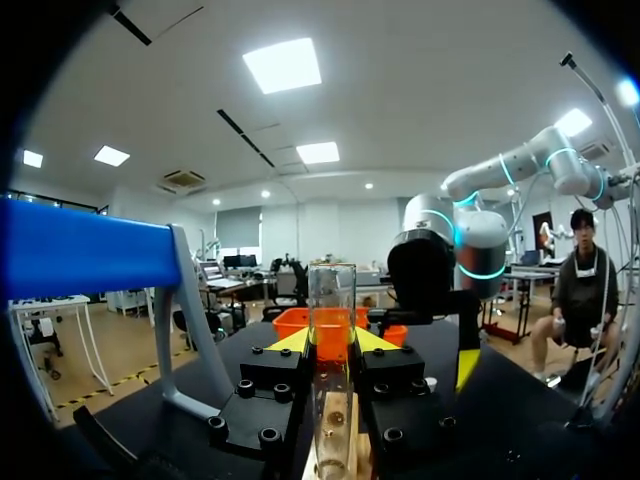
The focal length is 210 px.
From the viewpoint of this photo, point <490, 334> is 1.86 m away.
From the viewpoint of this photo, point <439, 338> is 0.49 m away.
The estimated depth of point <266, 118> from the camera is 2.08 m.
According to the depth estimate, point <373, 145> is 2.89 m from the camera.
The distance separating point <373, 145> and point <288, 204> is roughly 3.06 m.
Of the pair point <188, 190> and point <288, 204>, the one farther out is point <288, 204>.
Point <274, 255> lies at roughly 5.32 m from the camera.
